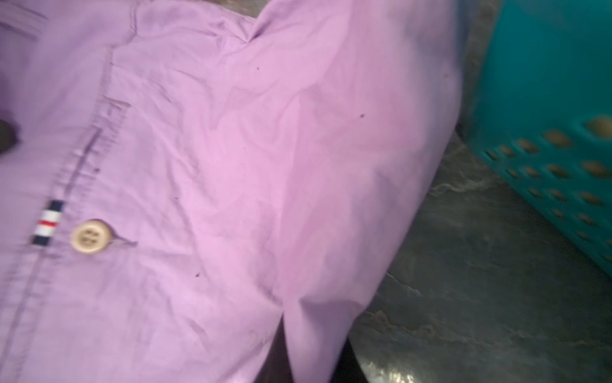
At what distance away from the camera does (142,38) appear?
0.449ft

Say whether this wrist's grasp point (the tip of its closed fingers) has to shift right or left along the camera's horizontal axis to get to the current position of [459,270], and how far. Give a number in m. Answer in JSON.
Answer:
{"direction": "right", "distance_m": 0.077}

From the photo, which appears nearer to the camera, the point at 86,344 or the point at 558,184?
the point at 558,184

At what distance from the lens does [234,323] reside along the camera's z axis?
97mm

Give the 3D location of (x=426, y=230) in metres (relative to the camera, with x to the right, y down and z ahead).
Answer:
(0.064, 0.020, 0.113)

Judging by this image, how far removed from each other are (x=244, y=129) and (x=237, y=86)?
0.98 inches

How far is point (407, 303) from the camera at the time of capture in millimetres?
111

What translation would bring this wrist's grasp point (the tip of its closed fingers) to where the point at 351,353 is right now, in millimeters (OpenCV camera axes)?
(13, -5, -32)

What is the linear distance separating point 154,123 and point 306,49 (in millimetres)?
90

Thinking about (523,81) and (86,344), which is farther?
(86,344)

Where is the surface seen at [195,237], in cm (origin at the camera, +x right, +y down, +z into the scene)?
(-5.2, 2.2, 10.3)

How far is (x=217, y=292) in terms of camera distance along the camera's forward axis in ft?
0.322

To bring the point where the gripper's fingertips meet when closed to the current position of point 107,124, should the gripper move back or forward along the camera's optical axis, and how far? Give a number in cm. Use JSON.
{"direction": "forward", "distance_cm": 2.5}

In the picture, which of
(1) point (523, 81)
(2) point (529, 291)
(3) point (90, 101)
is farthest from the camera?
(3) point (90, 101)

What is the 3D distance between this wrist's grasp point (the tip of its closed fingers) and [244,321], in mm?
29

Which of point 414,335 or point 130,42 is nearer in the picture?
point 414,335

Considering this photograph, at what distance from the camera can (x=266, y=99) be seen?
11.0cm

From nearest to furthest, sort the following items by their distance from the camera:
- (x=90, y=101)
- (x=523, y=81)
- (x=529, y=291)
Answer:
1. (x=523, y=81)
2. (x=529, y=291)
3. (x=90, y=101)

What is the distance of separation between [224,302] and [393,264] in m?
0.086

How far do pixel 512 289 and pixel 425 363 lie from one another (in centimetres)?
5.3

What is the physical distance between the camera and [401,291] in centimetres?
11.2

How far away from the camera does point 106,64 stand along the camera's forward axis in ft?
0.436

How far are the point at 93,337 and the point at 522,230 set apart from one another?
212 millimetres

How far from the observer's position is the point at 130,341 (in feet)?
0.326

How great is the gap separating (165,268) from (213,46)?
0.376 ft

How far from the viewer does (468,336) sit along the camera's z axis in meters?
0.103

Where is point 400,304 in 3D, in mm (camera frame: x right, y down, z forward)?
(49, 56, 111)
